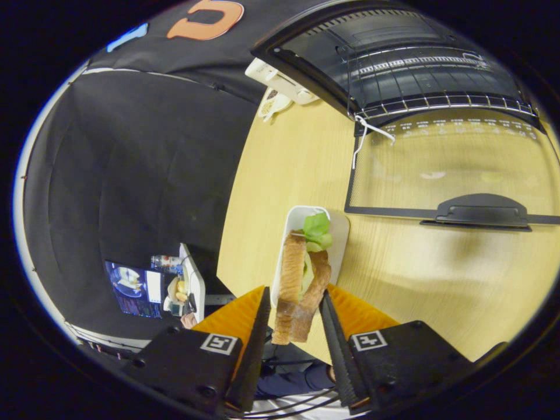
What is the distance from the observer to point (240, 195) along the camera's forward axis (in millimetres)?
485

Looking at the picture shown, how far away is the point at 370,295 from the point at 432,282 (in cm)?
7.0

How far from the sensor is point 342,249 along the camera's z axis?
20.2 centimetres

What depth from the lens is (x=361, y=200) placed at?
8.07 inches

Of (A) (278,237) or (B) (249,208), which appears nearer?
(A) (278,237)

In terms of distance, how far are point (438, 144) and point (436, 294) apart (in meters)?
0.18

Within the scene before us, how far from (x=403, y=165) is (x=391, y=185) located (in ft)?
0.10

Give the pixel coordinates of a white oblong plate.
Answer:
(340, 230)

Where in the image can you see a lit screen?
(134, 289)

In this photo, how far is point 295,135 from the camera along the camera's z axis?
0.35m

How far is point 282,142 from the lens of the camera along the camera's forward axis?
0.39 meters

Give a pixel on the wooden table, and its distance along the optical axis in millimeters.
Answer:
[289,163], 346 millimeters

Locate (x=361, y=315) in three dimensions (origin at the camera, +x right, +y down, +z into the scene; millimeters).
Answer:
(44, 68, 81)

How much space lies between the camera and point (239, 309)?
0.322ft

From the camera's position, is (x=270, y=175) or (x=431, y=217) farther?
(x=270, y=175)

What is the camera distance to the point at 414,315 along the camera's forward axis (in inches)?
4.44

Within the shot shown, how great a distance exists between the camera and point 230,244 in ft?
1.49

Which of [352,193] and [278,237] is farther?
[278,237]

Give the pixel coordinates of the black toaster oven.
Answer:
(382, 52)

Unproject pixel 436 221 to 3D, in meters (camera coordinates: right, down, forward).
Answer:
(0.144, 0.012, 0.129)

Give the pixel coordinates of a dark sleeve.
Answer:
(294, 382)

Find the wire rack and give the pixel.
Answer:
(440, 102)

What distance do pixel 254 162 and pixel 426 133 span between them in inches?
16.10
